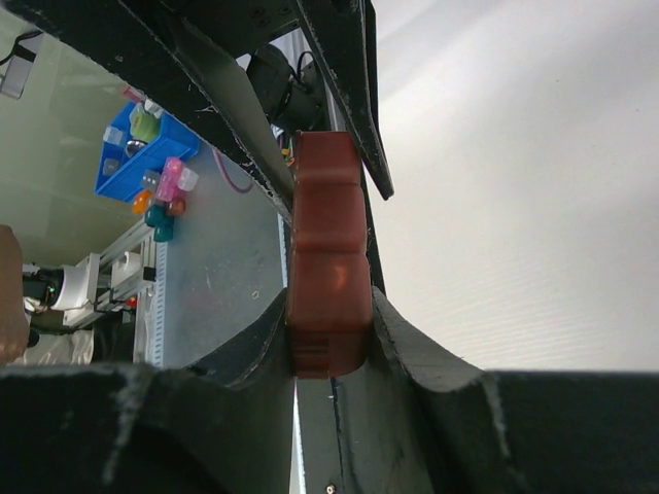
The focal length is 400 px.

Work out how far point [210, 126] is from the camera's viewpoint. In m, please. ~0.135 metres
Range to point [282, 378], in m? ~0.093 metres
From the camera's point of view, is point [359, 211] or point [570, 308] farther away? point [570, 308]
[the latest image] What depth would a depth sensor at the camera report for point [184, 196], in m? ~0.815 metres
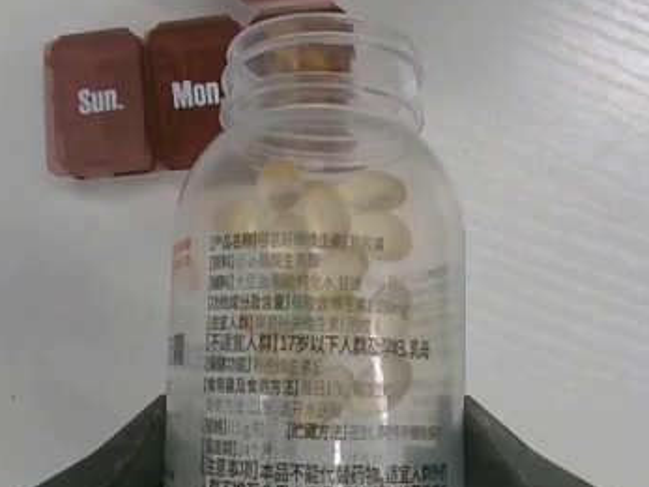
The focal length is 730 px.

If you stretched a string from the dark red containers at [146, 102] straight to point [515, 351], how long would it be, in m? ~0.129 metres
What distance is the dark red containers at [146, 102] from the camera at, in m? ~0.204 metres
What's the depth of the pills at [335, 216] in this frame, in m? ~0.110 metres
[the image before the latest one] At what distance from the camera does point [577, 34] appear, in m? ~0.369 metres
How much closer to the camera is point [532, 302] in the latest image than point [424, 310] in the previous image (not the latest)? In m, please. 0.192 metres
